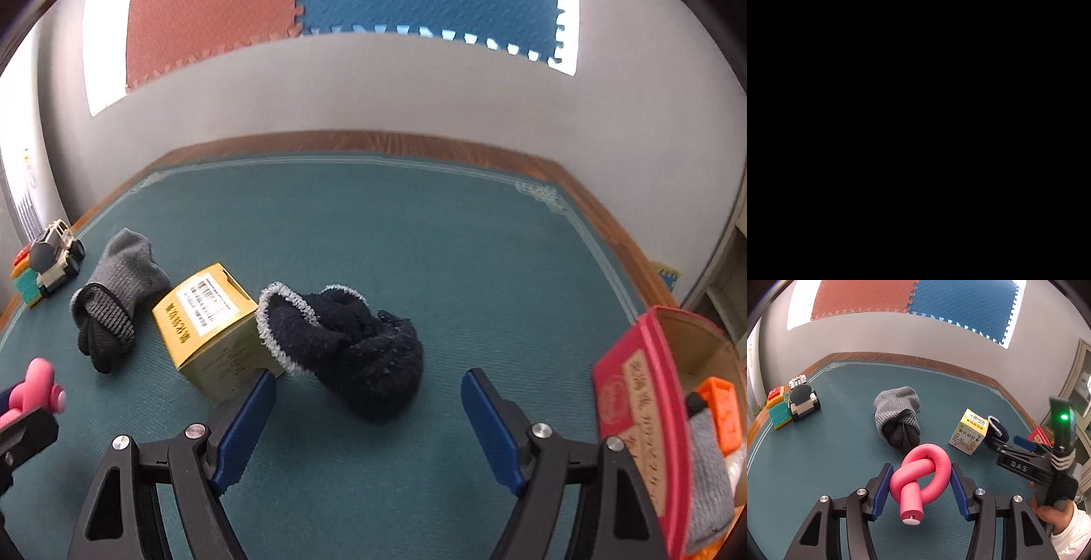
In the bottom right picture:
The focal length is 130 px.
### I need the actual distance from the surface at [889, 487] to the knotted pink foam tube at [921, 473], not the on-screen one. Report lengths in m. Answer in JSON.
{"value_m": 0.029}

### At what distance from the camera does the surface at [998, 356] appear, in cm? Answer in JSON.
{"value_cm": 59.5}

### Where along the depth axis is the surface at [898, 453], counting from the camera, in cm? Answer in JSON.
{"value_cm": 18.6}

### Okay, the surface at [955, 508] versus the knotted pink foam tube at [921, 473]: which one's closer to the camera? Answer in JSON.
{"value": "knotted pink foam tube at [921, 473]"}

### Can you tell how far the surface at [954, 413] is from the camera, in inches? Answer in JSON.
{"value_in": 11.5}

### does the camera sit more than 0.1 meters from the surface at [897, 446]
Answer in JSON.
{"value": true}

